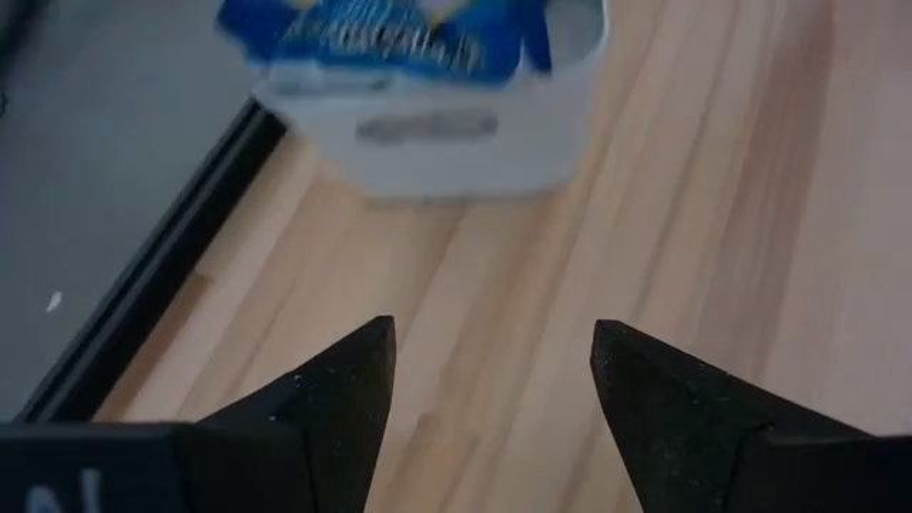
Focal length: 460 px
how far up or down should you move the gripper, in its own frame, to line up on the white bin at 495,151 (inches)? up by 1.3 inches
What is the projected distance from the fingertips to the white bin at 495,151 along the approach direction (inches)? 4.1 inches
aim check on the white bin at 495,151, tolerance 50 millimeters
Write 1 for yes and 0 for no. 1
